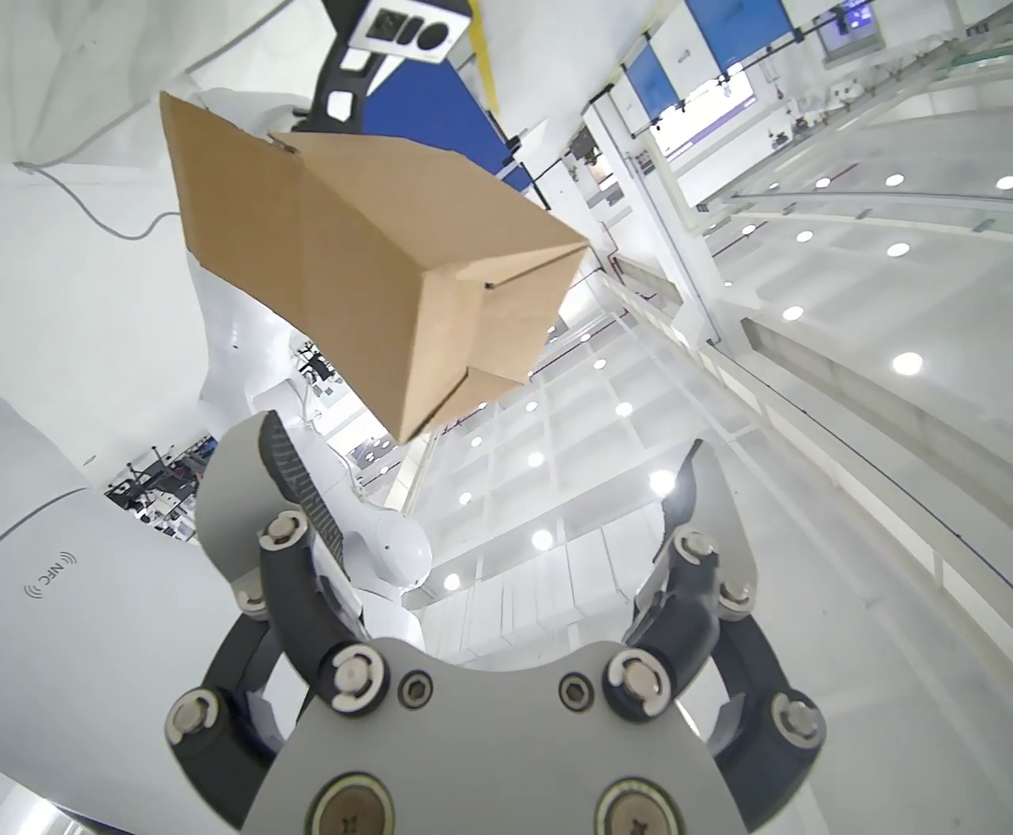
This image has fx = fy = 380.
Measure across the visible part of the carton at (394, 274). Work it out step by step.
Actual span: about 17.8 cm
Edge pixels: (161, 118), (531, 366)
Apparent span = sqrt((531 - 161)^2 + (366 - 118)^2) = 445 px
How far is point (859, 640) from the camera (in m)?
3.061
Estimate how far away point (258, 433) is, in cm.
9.5
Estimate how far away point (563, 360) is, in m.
8.858
